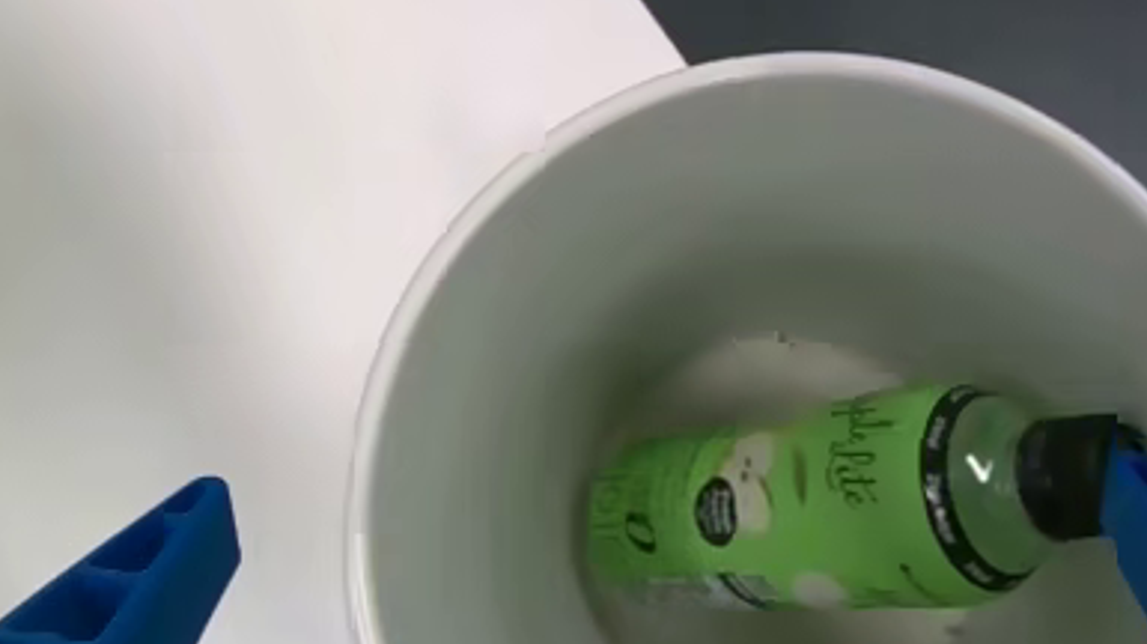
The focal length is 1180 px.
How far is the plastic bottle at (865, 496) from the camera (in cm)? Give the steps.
True size: about 5.9 cm
Edges: (865, 395), (865, 609)
Apparent size = 609 - 395 = 214 px
Depth = focal length * true size / apparent size = 1180 * 5.9 / 214 = 32.5 cm
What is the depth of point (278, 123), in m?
0.55
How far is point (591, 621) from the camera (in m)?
0.43
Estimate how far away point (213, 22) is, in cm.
56.7
